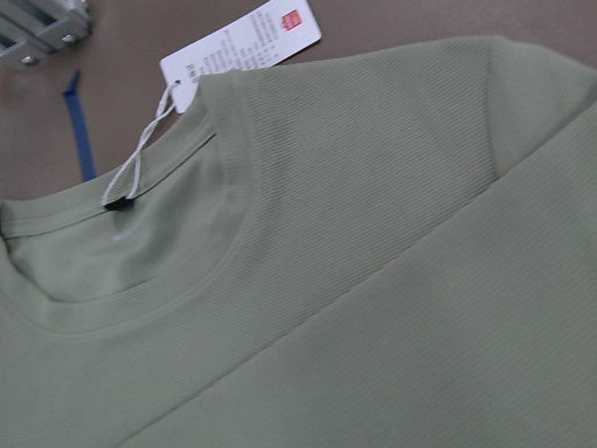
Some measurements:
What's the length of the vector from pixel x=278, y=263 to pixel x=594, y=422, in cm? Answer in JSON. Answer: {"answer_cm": 17}
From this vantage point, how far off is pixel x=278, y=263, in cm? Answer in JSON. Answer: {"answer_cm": 30}
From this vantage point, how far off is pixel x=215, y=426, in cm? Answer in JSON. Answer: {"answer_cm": 30}
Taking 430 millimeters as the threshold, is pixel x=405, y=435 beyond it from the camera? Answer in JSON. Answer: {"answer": false}
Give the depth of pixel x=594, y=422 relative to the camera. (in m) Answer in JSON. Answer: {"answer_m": 0.24}
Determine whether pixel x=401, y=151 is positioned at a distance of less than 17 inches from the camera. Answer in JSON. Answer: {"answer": true}
